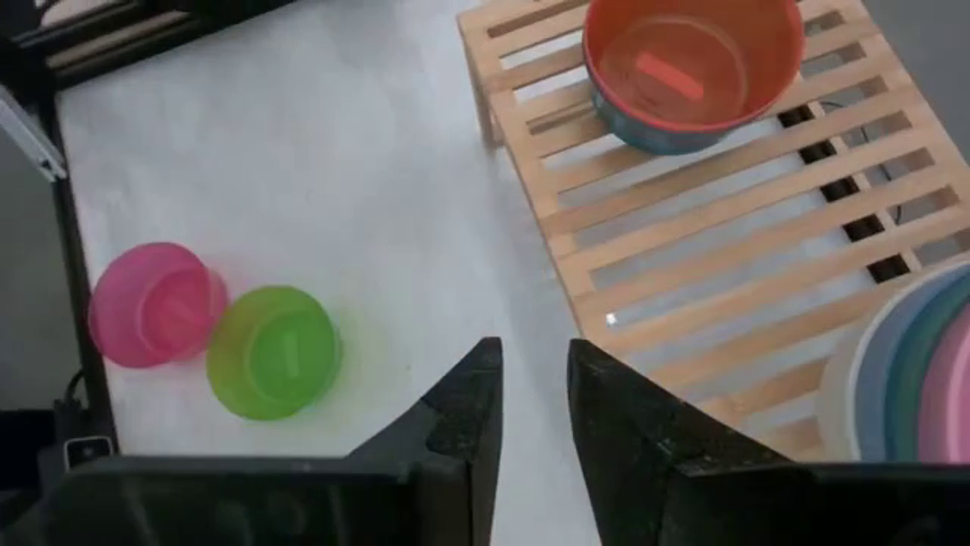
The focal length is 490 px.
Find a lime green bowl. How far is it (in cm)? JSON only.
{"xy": [275, 348], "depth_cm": 47.1}
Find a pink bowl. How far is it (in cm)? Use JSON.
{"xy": [159, 298], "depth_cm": 48.7}
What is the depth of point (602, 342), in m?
0.289
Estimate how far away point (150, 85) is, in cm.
56.8
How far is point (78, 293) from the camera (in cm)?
51.0
